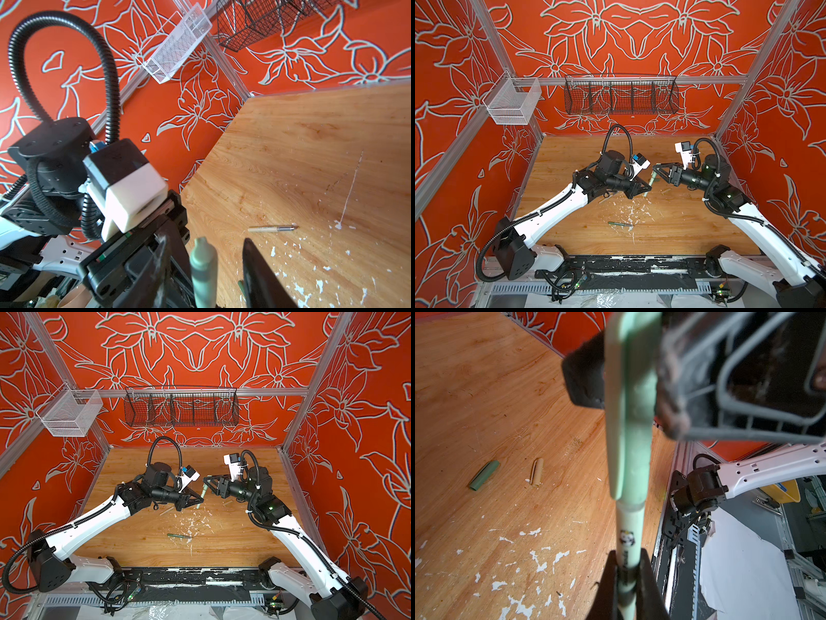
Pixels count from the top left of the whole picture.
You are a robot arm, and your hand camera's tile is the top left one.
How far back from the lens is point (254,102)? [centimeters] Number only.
80.6
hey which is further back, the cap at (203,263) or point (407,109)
point (407,109)
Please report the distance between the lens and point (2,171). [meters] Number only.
0.537
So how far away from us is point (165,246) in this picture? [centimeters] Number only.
8.7
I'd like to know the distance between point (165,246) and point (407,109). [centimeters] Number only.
54.8
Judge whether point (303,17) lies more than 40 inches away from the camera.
nope
